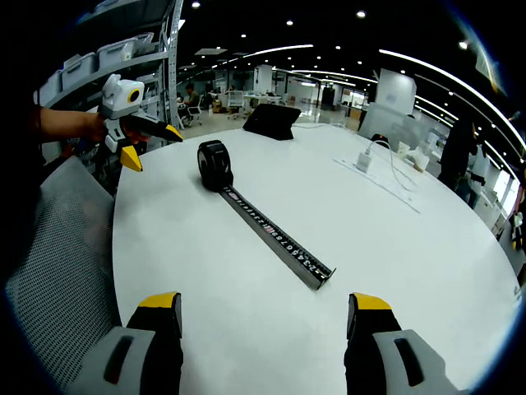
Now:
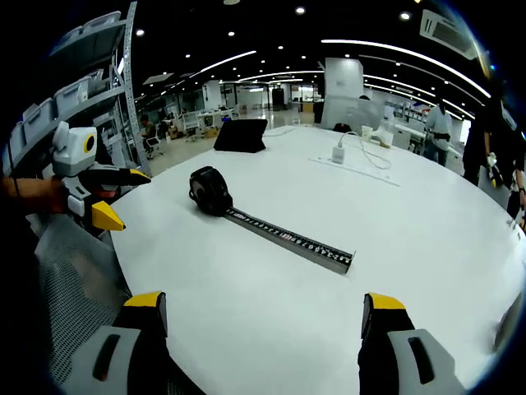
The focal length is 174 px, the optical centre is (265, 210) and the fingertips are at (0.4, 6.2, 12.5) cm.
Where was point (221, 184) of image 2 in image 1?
[222, 160]
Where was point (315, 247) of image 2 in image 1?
[294, 249]
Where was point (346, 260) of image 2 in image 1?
[322, 275]
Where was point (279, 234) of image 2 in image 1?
[263, 224]
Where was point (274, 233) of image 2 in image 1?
[259, 222]
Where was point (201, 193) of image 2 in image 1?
[204, 165]
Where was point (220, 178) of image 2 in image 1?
[225, 153]
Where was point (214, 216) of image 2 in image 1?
[210, 190]
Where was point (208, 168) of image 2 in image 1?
[216, 141]
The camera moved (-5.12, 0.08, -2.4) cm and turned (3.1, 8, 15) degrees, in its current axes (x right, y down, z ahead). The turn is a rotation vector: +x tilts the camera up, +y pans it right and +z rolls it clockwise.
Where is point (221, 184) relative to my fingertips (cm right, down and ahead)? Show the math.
In image 1: (222, 160)
Lens distortion: small
Without the rotation = (222, 160) rotated by (-3.1, -8, -15) degrees = (185, 184)
Parallax in x = 185 - 221 = -36 px
Pixels from centre = 185 - 265 = -80 px
Depth = (focal length * move right - pixels from centre * move ahead) / parallax = (174 * (-5.12) - (-80) * (-2.4)) / (-36) = (-890.88 - 192) / (-36) = -1082.88 / (-36) = 30.1 cm
Right of the camera ≈ -7.8 cm
Down from the camera ≈ -4.5 cm
Offset = (right, down, depth) - fingertips = (-7.8, -4.5, 30.1) - (0.4, 6.2, 12.5) = (-8.2, -10.7, 17.6) cm
Between the fingers? no
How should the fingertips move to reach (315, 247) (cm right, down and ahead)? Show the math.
In image 1: (294, 249)
Lens distortion: small
Without the rotation = (294, 249) rotated by (-3.1, -8, -15) degrees = (280, 252)
Parallax in x = 280 - 315 = -35 px
Pixels from centre = 280 - 265 = 15 px
Depth = (focal length * move right - pixels from centre * move ahead) / parallax = (174 * (-5.12) - 15 * (-2.4)) / (-35) = (-890.88 - (-36)) / (-35) = -854.88 / (-35) = 24.4 cm
Right of the camera ≈ 7.3 cm
Down from the camera ≈ 5.4 cm
Offset = (right, down, depth) - fingertips = (7.3, 5.4, 24.4) - (0.4, 6.2, 12.5) = (6.9, -0.8, 11.9) cm
Between the fingers? no
